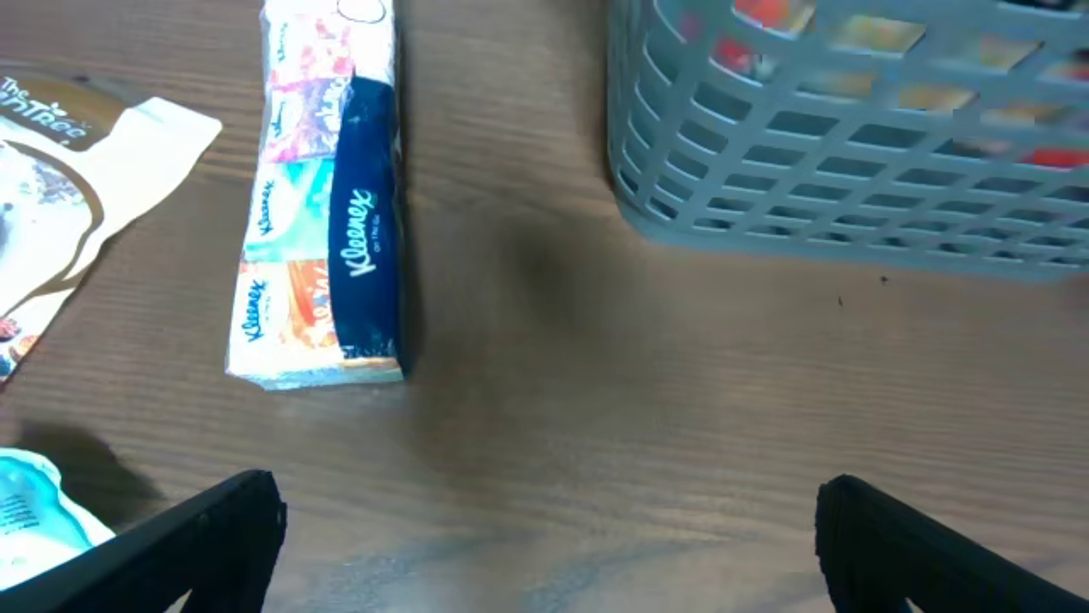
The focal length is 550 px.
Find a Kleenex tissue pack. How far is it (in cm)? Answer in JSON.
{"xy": [324, 203], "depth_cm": 26.9}
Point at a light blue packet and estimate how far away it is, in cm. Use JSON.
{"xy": [34, 501], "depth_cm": 24.0}
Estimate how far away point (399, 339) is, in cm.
27.1
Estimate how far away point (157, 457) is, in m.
0.276
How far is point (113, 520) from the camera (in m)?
0.263
